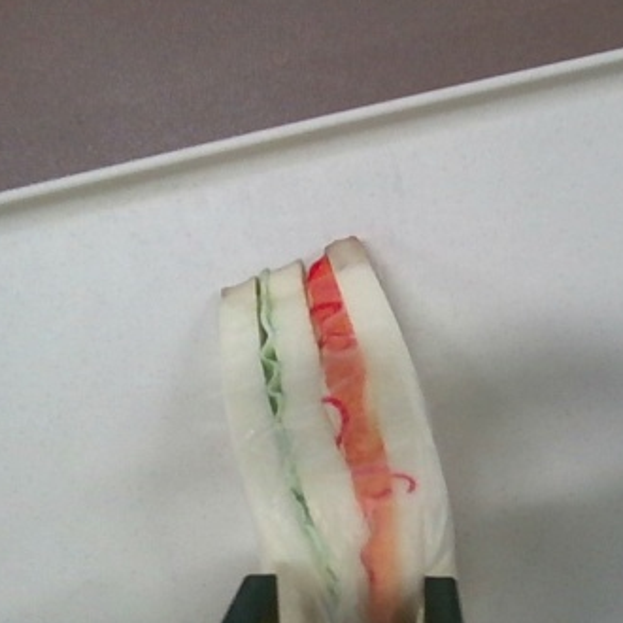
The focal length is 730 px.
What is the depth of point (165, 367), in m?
0.230
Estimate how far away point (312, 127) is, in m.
0.218
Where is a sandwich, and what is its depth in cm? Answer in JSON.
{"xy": [338, 463], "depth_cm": 18.0}
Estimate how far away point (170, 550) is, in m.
0.238
